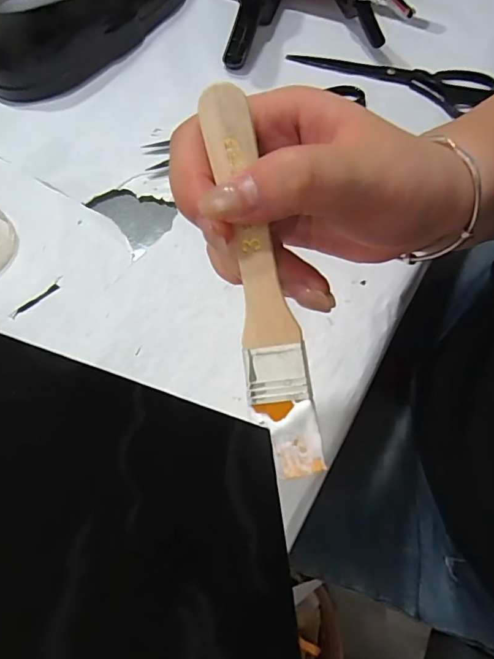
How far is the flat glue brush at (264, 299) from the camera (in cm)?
15.7
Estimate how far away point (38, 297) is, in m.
0.418
